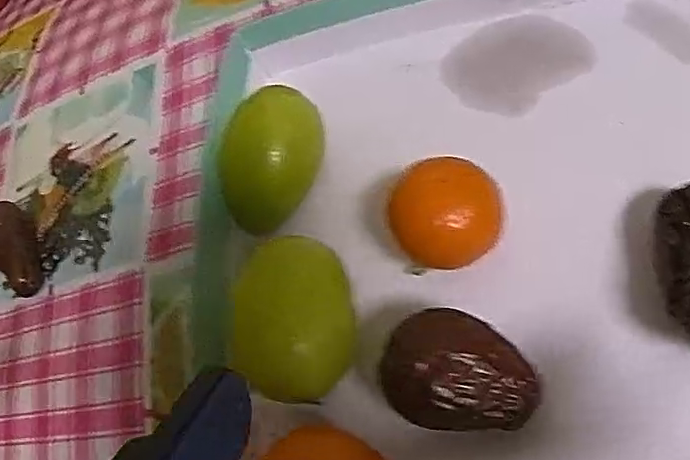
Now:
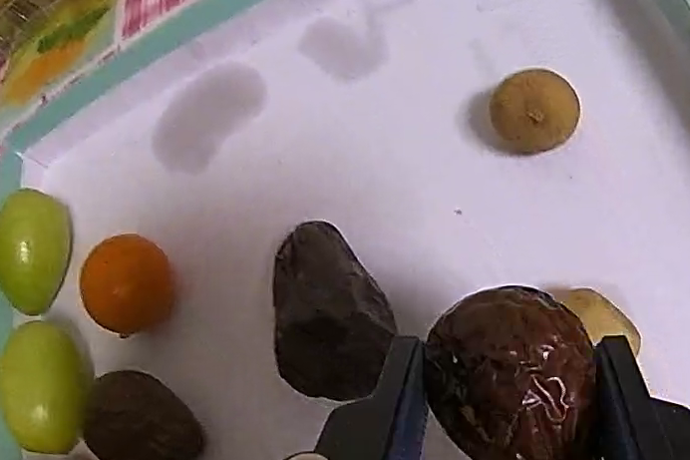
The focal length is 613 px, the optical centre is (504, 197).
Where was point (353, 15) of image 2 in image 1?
[679, 3]
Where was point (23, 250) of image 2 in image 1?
[274, 155]
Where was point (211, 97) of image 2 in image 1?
[524, 43]
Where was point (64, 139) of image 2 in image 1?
[307, 50]
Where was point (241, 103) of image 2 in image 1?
[564, 56]
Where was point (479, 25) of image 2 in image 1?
out of view
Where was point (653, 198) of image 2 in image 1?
out of view
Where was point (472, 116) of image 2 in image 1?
out of view
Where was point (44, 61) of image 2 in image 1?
out of view
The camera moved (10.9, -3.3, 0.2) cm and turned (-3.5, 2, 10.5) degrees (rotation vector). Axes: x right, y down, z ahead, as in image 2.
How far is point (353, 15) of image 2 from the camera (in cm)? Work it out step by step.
Same point in image 1: (679, 3)
Lens distortion: too large to triangulate
Depth: about 23.4 cm
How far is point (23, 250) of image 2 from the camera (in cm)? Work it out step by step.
Same point in image 1: (274, 155)
Lens distortion: too large to triangulate
Depth: about 18.9 cm
